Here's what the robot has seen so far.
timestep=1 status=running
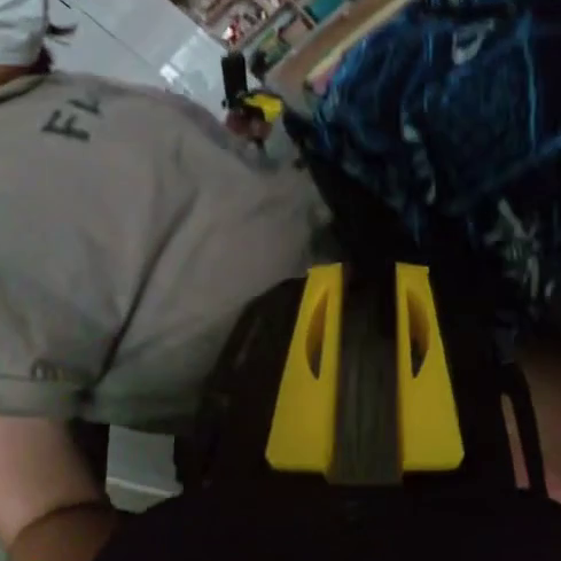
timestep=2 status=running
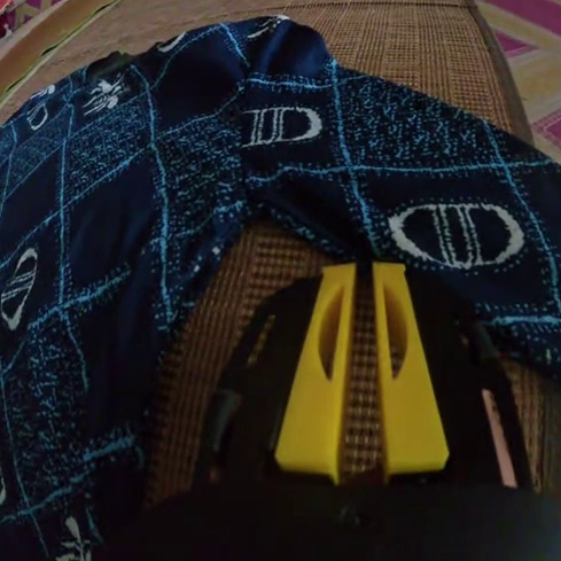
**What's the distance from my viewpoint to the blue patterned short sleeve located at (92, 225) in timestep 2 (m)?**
0.26 meters or so.

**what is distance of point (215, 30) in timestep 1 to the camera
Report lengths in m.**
Its depth is about 2.54 meters.

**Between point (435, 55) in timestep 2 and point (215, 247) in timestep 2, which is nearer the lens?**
It's point (215, 247) in timestep 2.

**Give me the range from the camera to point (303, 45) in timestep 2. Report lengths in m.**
Roughly 0.28 meters.

